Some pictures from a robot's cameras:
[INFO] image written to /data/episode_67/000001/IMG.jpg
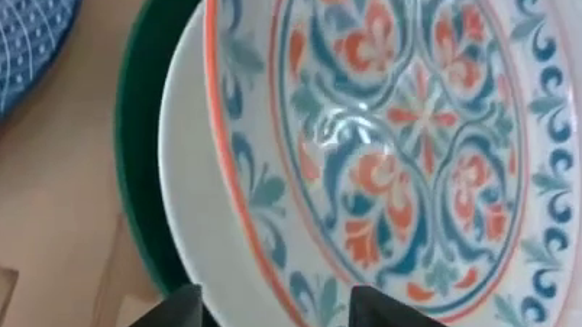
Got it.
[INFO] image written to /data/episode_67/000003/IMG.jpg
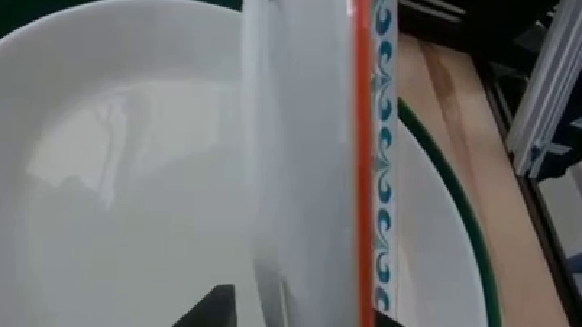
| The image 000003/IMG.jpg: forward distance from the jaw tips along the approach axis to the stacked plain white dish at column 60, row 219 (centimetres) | 5.6 |
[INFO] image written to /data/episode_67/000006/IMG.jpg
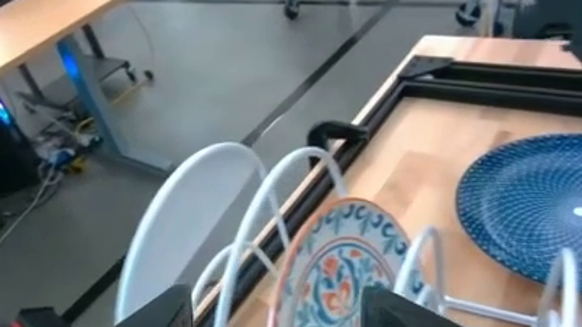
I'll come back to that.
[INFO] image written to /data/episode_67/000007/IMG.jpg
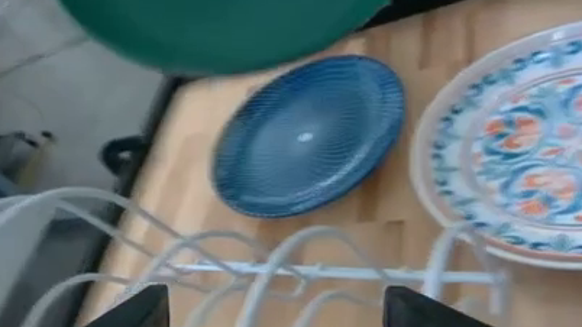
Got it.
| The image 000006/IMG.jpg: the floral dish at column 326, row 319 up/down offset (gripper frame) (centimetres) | down 9.9 |
